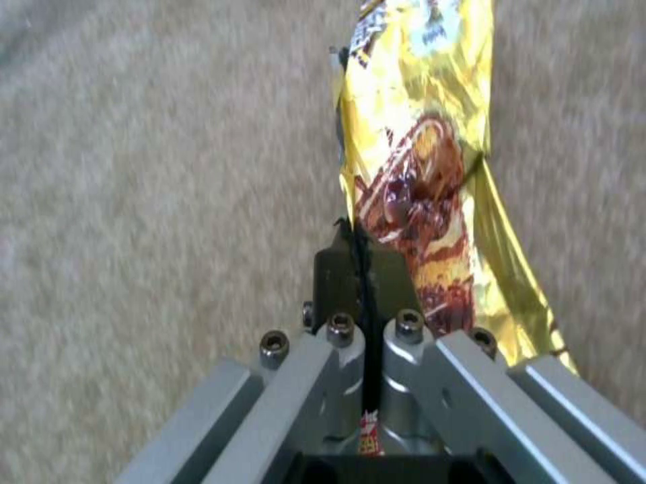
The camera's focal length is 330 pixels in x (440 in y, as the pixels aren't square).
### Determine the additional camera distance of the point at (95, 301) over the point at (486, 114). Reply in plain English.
That's about 3 cm.

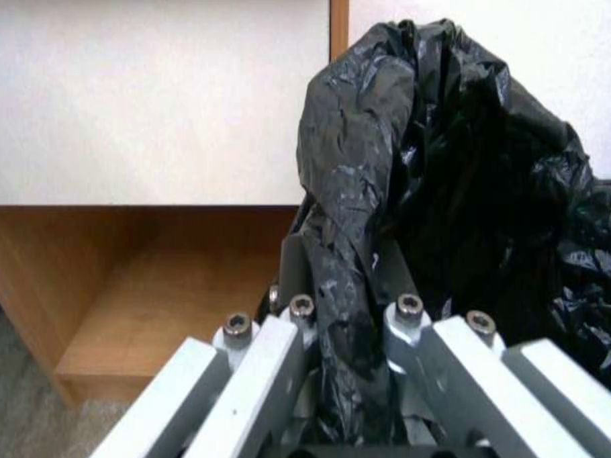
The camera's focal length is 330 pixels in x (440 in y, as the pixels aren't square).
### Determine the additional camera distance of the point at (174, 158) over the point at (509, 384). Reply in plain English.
That's about 21 cm.

